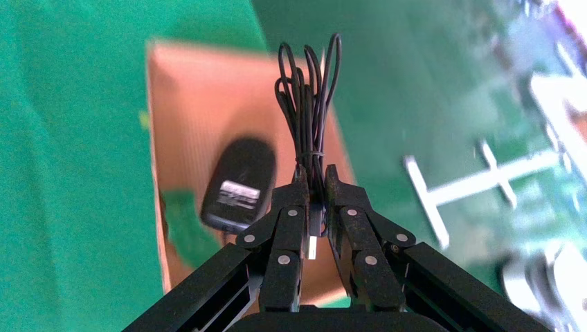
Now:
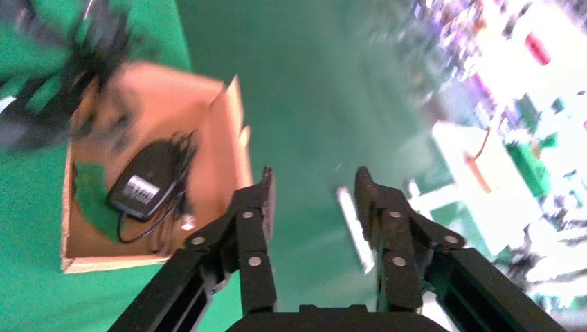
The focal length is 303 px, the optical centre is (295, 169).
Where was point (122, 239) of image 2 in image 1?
hidden
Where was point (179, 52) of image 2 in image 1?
[248, 20]
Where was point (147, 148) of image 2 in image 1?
[233, 144]
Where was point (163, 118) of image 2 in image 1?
[244, 104]
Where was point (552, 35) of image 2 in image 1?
out of view
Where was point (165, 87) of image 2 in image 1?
[243, 65]
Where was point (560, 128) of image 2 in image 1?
out of view
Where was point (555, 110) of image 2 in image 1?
out of view
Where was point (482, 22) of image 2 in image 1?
out of view
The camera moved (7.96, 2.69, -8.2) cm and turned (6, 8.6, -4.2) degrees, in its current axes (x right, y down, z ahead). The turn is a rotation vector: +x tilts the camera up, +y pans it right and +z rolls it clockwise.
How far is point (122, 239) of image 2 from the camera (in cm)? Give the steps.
Match in image 1: hidden, so can't triangulate
Depth ≈ 32.9 cm
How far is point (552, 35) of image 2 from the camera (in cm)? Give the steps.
Match in image 1: out of view, so can't triangulate
Depth ≈ 488.5 cm
